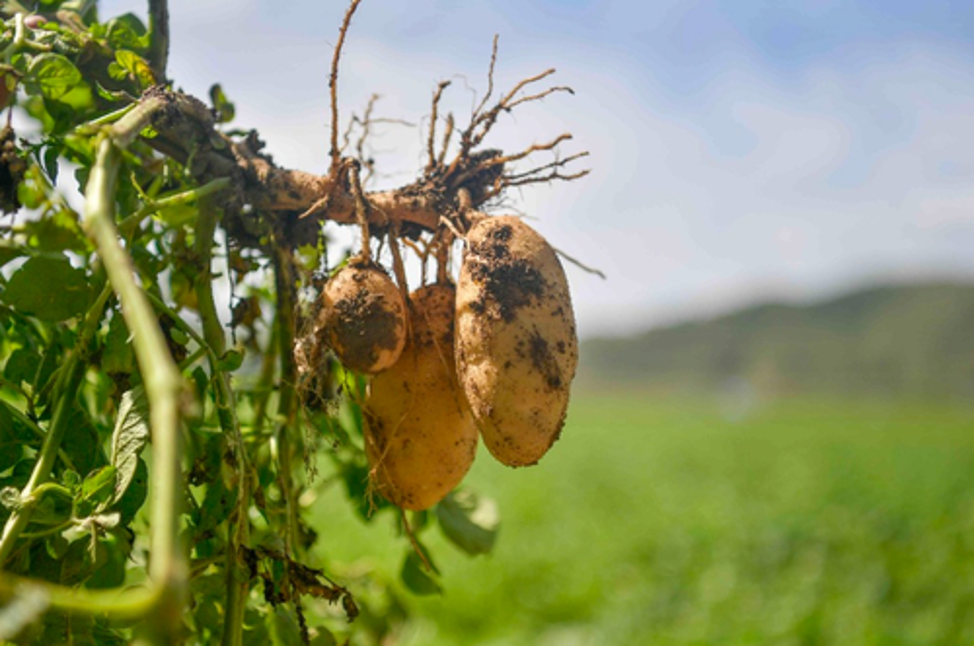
**Question:** How far away from the viewer does the potato at (515, 339) sit?
**Answer:** 56.6 cm.

**Question:** From where this photo was taken, how far away is the sunlit leaf at (129, 438)?
**Answer:** 47.9 cm.

**Question:** What depth would a depth sensor at the camera report for the plant stem at (287, 390)?
**Answer:** 60.4 cm.

**Question:** Give me the depth of pixel (201, 502).
**Answer:** 54.3 cm.

**Question:** Not the pixel distance, the real one: how far is the plant stem at (287, 390) from the sunlit leaf at (129, 438)?
**Answer:** 13.1 cm.

**Question:** What distance is there between pixel (374, 405) and the potato at (515, 339)?
**Answer:** 8.9 cm.

**Question:** Pixel (250, 183) is how far from the camera?
**Answer:** 58.4 cm.

